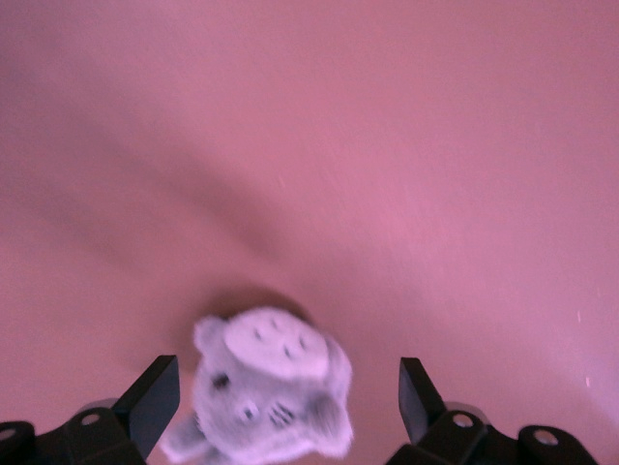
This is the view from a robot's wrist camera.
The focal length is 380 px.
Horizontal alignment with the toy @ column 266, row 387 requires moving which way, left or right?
Left
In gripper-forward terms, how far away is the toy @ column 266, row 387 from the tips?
2.7 cm
